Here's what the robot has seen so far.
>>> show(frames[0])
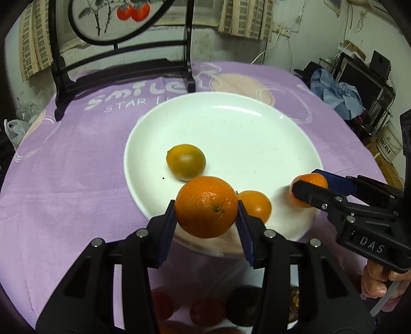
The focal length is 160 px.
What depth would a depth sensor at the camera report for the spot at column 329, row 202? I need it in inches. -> Approximately 3.5 inches
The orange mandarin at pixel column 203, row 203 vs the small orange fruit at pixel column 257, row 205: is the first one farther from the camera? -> No
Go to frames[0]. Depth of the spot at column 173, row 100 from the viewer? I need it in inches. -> Approximately 9.1 inches
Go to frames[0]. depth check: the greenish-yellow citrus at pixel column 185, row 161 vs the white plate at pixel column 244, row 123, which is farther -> The white plate
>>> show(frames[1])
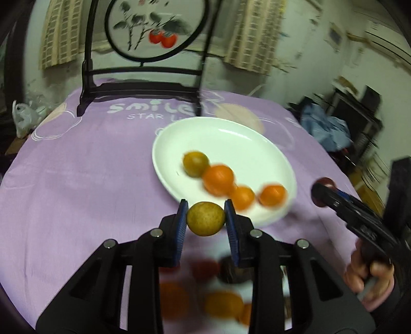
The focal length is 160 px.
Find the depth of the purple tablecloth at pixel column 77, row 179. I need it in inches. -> Approximately 7.2 inches
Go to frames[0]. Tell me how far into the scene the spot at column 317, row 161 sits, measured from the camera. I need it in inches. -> Approximately 7.1 inches
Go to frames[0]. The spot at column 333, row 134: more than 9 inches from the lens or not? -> Yes
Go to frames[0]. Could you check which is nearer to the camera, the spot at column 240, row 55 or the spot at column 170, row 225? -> The spot at column 170, row 225
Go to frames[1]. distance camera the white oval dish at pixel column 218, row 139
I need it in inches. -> Approximately 13.2 inches
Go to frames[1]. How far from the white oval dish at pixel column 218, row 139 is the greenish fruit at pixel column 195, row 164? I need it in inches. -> Approximately 5.1 inches
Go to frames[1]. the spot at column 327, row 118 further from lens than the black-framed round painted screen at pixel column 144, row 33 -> Yes
